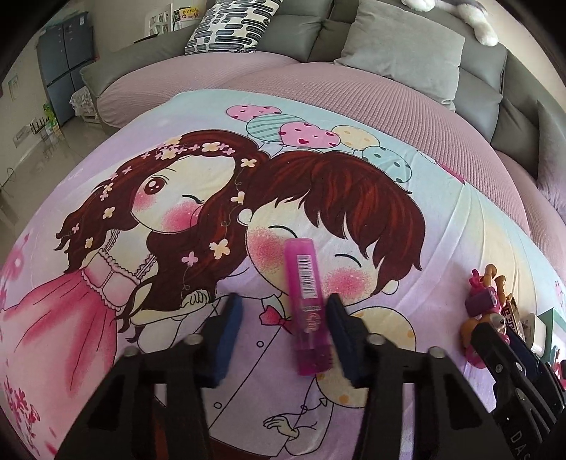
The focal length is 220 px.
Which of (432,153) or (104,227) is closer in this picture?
(104,227)

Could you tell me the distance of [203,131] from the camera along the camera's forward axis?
195 millimetres

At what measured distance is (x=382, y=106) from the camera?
31.2 cm

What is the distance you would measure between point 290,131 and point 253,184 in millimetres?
89

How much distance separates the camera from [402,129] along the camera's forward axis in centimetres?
27.1

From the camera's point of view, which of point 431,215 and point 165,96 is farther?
point 165,96

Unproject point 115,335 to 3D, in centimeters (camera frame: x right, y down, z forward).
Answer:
(-10.3, 5.7, 9.6)

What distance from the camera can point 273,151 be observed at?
18.1 cm

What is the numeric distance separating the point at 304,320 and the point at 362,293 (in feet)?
0.136

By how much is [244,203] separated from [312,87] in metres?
0.335

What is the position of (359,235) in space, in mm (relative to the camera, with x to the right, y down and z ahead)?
(53, -6, 143)

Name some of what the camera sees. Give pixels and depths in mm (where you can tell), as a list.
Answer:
- pink lighter (307, 305): 115 mm
- cartoon bedsheet (88, 330)

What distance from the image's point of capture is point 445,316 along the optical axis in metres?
0.116

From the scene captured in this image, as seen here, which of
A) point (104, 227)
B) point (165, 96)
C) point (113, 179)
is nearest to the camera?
point (104, 227)

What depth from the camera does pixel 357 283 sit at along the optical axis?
5.03 inches

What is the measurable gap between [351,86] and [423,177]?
30.7 cm

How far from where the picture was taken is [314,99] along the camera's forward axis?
0.984ft

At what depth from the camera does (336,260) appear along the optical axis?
0.441 feet
